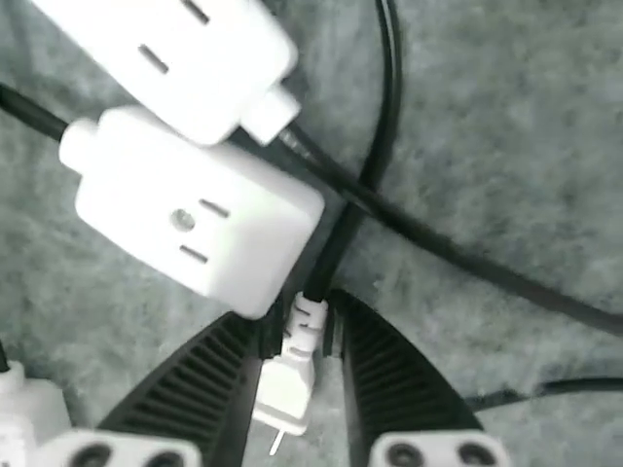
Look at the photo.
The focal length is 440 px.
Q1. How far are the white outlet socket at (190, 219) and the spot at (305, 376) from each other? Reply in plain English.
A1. About 52 mm.

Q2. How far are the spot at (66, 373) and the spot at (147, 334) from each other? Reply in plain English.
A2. About 31 mm.

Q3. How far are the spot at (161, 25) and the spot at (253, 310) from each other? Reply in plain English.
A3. About 61 mm.

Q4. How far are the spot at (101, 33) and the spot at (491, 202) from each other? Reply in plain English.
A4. About 92 mm.

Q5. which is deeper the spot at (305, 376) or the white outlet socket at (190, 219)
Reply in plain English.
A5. Looks like the spot at (305, 376).

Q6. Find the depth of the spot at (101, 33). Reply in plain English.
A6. Somewhere near 80 mm.

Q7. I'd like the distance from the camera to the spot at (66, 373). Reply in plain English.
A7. Estimated at 134 mm.

